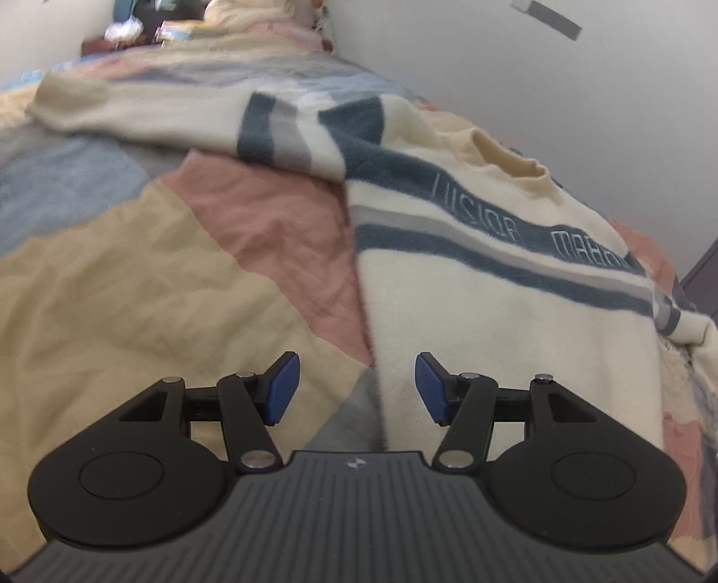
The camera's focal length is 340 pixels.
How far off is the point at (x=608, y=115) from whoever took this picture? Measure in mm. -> 1155 mm.
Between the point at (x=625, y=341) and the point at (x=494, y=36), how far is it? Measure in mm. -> 1701 mm.
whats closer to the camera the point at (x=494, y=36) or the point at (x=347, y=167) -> The point at (x=347, y=167).
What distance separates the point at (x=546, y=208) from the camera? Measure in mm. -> 472 mm.
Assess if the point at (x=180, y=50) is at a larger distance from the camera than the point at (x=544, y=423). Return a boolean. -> True
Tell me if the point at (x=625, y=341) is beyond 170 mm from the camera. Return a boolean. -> True
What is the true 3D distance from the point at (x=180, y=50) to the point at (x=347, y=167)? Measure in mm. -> 618 mm.
